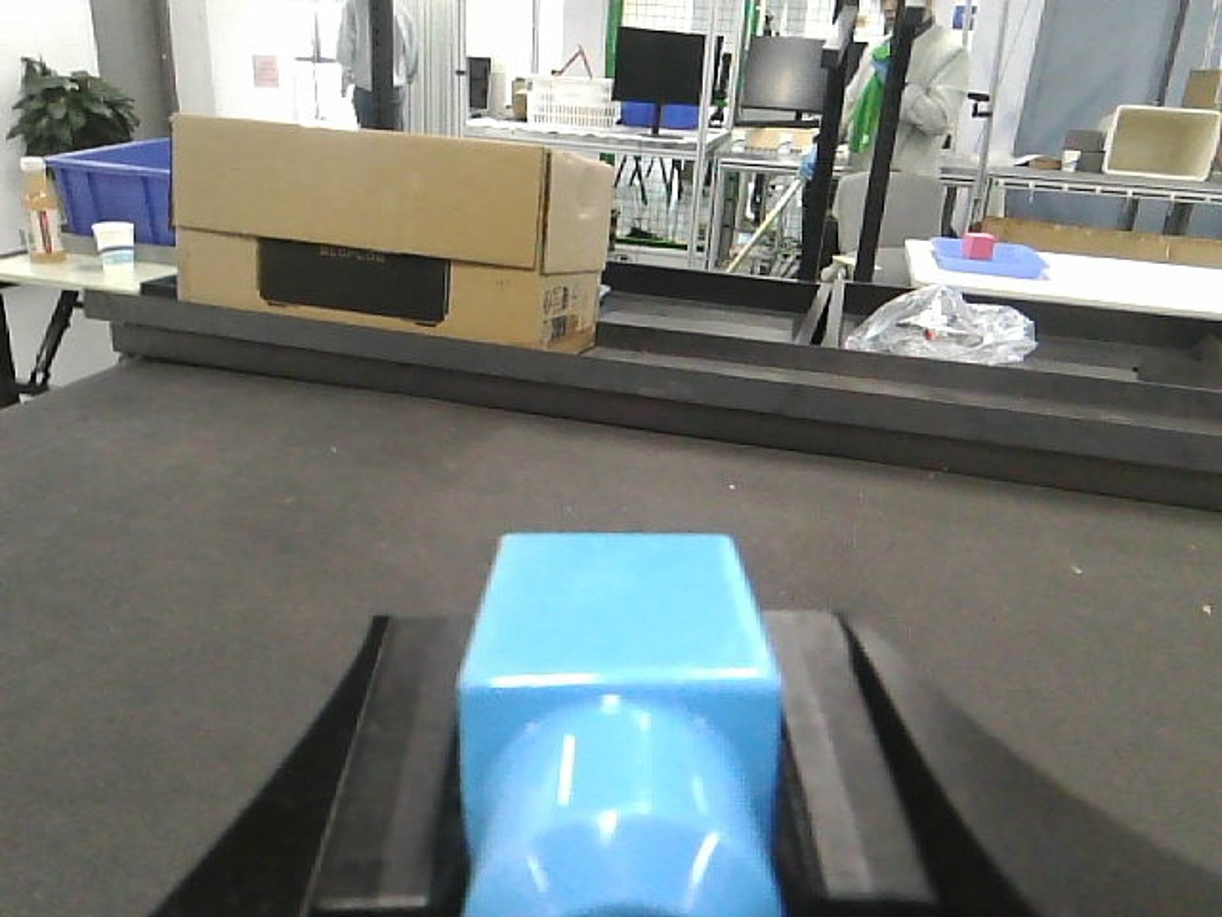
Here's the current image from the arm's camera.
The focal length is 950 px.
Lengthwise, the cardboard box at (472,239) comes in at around twenty inches.
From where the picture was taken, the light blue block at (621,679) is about three inches away.
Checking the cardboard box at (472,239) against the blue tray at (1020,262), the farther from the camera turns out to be the blue tray.
